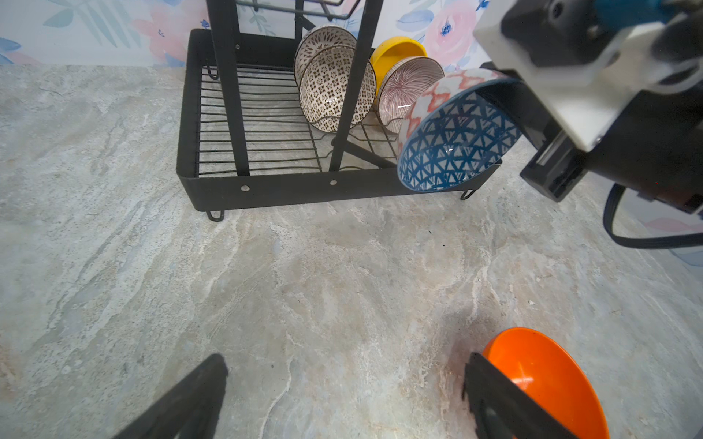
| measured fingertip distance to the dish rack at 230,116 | 19.0 centimetres |
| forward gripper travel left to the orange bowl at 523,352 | 10.4 centimetres |
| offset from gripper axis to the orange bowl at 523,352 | right: 18.2 centimetres; down: 13.2 centimetres |
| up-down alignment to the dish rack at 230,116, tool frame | up: 7.2 centimetres |
